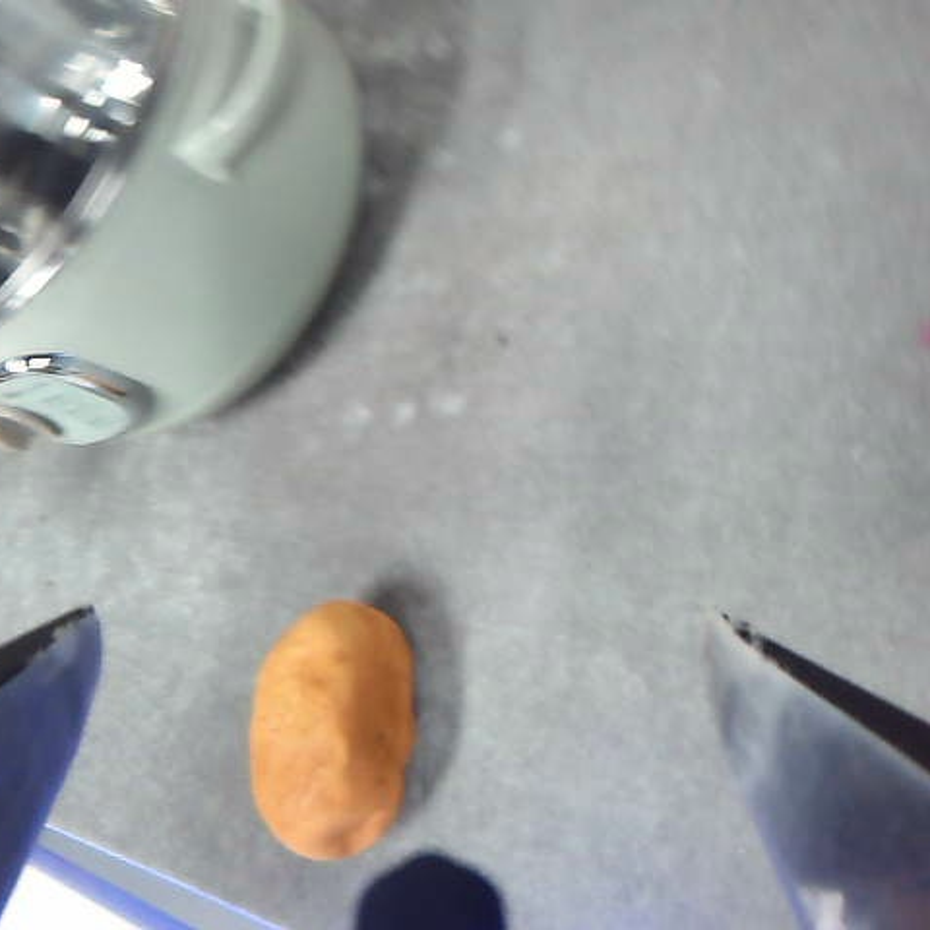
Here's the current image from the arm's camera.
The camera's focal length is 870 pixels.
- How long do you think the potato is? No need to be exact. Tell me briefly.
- Around 9cm, longest side.
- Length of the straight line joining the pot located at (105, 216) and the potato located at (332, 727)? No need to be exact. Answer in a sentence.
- The distance is about 21cm.
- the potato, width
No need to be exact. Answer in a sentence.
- My estimate is 6cm.
